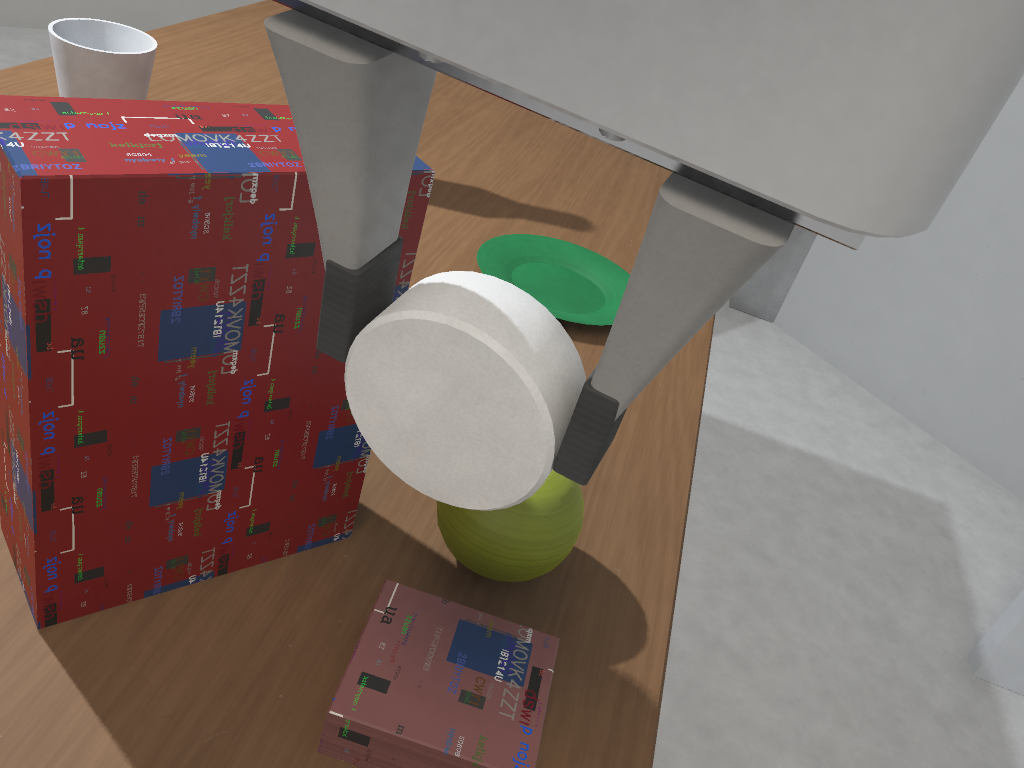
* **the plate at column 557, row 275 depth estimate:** 0.780 m
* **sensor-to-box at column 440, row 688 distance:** 0.373 m
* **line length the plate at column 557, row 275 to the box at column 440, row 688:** 0.469 m
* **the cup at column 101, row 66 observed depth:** 0.702 m
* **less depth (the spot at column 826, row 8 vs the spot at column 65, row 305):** The spot at column 826, row 8
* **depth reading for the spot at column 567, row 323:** 0.722 m
